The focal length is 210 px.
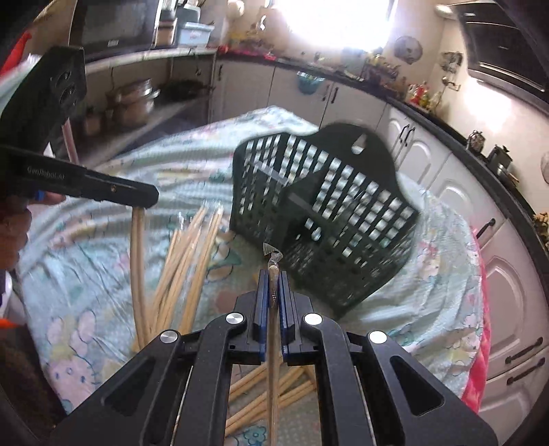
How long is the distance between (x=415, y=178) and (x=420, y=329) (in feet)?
2.90

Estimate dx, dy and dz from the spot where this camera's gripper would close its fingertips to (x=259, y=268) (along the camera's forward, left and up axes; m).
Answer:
(0.102, 0.016, -0.011)

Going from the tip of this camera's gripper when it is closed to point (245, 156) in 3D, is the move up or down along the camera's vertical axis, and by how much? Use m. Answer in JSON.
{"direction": "up", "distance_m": 0.101}

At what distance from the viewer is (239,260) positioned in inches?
9.19

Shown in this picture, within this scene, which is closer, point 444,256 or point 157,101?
point 444,256

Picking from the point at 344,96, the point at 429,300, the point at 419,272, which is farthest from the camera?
the point at 344,96

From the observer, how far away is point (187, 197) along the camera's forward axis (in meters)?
0.28

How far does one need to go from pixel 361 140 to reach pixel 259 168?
0.10m

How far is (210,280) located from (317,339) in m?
0.16

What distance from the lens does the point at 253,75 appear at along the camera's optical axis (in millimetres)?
1173

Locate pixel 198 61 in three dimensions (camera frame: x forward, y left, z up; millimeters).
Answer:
(1093, 530, 1171)

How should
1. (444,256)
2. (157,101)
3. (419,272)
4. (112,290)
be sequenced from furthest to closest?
(157,101) > (444,256) > (419,272) > (112,290)

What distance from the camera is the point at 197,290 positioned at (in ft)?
0.64

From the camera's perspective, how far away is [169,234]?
0.24 metres

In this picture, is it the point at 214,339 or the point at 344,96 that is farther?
the point at 344,96

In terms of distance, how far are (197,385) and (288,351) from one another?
35mm

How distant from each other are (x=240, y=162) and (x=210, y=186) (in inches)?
5.31

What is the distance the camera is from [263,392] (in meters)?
0.14

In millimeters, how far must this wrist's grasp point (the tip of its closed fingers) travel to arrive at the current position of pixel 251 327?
53

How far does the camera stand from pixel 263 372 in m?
0.15

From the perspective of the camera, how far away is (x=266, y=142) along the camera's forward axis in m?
0.21

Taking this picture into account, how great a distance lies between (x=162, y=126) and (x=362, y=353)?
1.32 m

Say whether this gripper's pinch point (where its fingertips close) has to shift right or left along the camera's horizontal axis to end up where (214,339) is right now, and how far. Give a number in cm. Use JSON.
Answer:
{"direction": "left", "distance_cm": 2.2}

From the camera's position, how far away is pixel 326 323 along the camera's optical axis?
2.97 inches

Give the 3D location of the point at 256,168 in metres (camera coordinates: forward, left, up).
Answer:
(0.185, 0.014, 0.051)

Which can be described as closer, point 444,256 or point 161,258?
point 161,258

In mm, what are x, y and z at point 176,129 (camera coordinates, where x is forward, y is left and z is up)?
(1065, 571, 567)
